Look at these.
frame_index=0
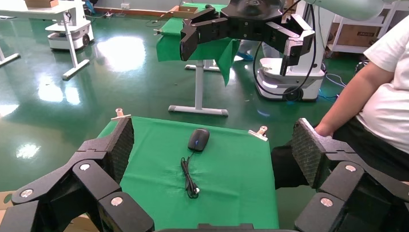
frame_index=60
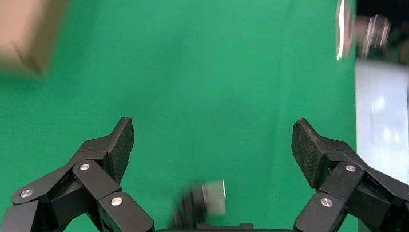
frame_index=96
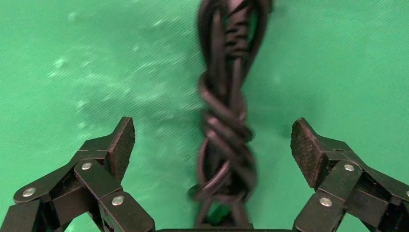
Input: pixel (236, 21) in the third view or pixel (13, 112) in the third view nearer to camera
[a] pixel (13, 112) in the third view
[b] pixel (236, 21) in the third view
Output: b
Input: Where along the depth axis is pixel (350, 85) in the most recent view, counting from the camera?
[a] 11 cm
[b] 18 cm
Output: b
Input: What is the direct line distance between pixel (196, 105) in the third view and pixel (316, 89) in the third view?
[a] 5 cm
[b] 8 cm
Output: b
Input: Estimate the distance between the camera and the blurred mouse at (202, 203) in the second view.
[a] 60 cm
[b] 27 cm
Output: b
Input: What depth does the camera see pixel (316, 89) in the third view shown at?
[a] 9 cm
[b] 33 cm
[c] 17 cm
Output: c
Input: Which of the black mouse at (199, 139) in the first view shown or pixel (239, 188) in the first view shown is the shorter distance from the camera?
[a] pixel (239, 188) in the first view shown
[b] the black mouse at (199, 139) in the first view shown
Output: a
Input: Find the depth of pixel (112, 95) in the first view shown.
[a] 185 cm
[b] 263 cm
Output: b
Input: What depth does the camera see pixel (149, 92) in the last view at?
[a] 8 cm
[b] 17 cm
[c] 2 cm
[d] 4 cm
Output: b
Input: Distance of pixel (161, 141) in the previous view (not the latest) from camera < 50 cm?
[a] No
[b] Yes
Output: b
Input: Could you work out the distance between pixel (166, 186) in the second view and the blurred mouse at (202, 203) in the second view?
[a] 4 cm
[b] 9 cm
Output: a
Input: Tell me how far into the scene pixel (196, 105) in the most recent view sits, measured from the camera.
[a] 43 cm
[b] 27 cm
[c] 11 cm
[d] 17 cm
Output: d
